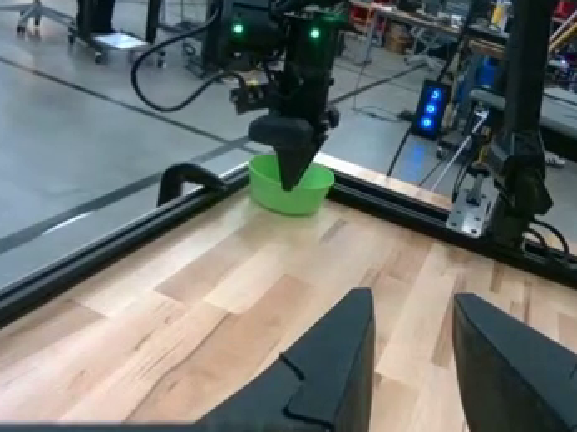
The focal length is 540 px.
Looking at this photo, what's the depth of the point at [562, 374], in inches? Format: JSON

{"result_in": 2.6}

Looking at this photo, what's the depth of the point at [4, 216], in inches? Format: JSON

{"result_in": 74.7}

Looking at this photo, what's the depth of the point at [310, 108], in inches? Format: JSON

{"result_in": 23.1}

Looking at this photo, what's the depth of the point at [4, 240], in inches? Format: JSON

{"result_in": 70.5}

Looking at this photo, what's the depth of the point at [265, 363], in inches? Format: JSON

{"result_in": 16.4}

